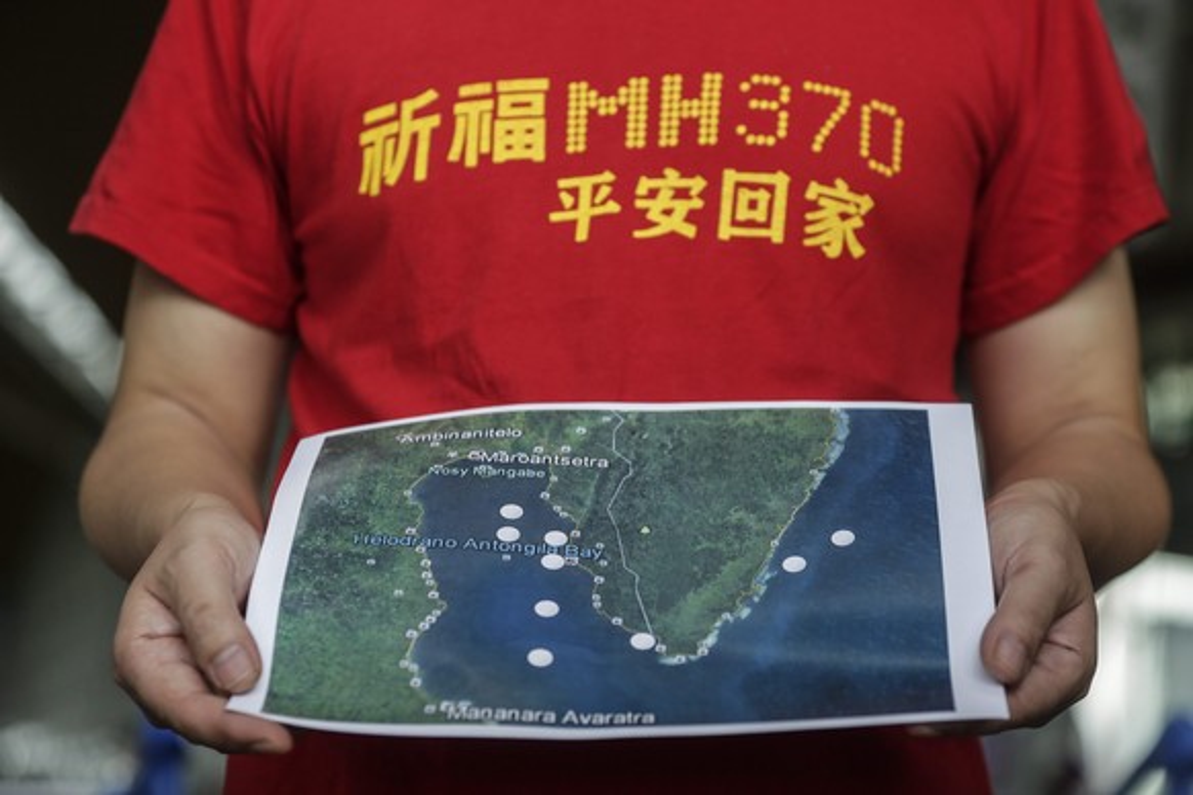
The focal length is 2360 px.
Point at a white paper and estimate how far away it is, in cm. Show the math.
Pixel: (630, 574)
Edge pixels: (255, 587), (986, 562)
Size in the image = √((986 − 255)² + (587 − 562)²) = 731 px
Physical size ≈ 29.0 cm
Distance = focal length × physical size / size in the image = 2360 × 29.0 / 731 = 93.6 cm
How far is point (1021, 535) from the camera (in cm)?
96.2
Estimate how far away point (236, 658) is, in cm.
92.1
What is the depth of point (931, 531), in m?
0.942
